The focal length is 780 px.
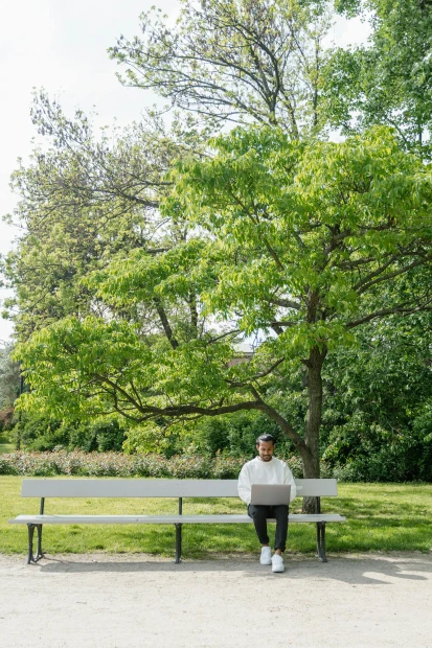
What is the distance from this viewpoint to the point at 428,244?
9757mm

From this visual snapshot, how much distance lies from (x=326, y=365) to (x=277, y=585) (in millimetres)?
10123

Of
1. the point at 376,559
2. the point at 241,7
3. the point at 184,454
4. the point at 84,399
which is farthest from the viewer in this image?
the point at 184,454

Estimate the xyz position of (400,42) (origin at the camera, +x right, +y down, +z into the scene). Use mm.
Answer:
(3196, -4887, 13572)

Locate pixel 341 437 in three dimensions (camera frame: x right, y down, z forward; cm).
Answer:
(316, 285, 1935)

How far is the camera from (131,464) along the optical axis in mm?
19142

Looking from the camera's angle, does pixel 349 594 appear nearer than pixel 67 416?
Yes

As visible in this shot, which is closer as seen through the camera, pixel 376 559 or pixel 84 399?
pixel 376 559

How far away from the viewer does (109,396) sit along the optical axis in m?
10.8

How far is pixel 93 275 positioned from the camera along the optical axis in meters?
11.0

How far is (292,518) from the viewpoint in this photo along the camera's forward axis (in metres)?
8.22

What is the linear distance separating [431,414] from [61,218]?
945 centimetres

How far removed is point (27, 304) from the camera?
18.6 metres

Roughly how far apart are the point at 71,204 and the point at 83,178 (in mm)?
643

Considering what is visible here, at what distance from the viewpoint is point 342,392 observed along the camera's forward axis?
18401 mm

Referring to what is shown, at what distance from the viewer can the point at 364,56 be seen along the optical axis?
15218mm

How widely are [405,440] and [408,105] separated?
7.81 m

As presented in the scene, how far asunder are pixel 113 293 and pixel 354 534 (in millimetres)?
4502

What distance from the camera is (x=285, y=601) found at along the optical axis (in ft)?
20.9

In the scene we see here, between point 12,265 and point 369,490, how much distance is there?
10486 millimetres

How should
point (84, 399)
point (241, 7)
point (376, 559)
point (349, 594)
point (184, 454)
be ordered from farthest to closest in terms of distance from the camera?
1. point (184, 454)
2. point (241, 7)
3. point (84, 399)
4. point (376, 559)
5. point (349, 594)

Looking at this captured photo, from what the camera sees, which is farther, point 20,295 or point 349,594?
point 20,295

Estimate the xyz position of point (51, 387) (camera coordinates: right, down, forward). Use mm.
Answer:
(-2086, 805, 9881)
